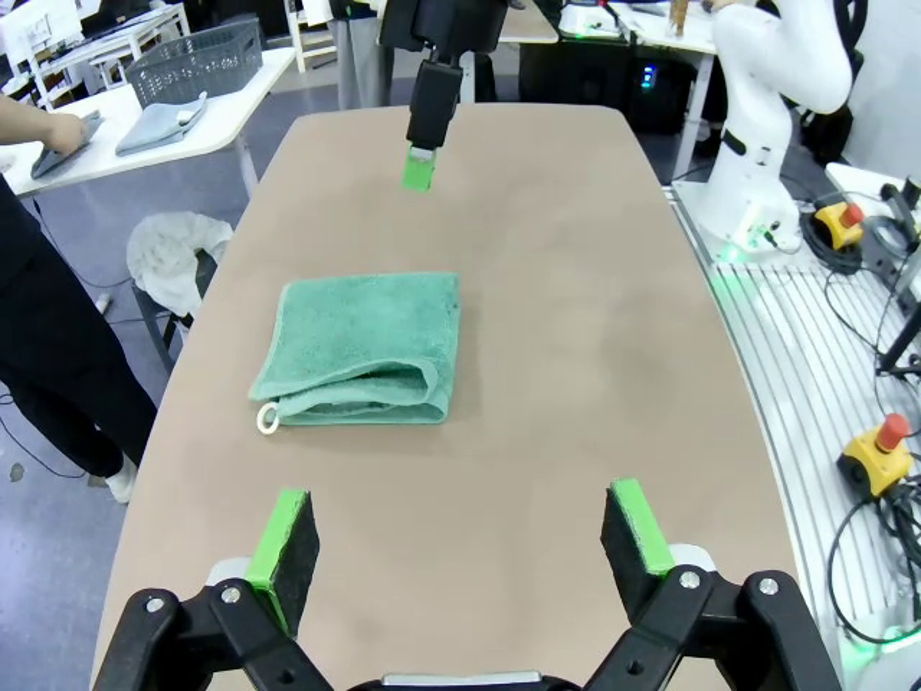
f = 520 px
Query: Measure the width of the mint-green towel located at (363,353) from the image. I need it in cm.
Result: 19.4
